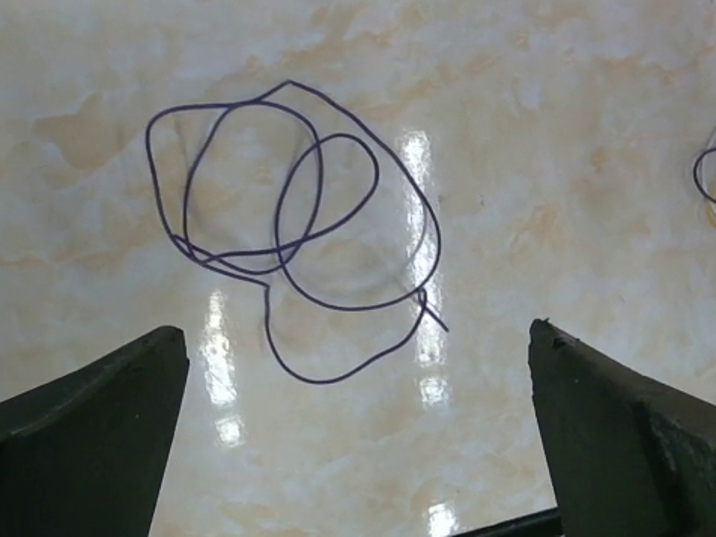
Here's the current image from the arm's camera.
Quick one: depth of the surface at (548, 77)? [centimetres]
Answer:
~30.8 centimetres.
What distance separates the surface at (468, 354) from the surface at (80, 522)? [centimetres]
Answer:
~25.4 centimetres.
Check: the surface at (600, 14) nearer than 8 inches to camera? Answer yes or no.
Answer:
No.
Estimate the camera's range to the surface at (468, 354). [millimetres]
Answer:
~325 millimetres.
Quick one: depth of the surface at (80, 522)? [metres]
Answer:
~0.093 metres.
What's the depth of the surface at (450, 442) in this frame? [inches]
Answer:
~13.1 inches.
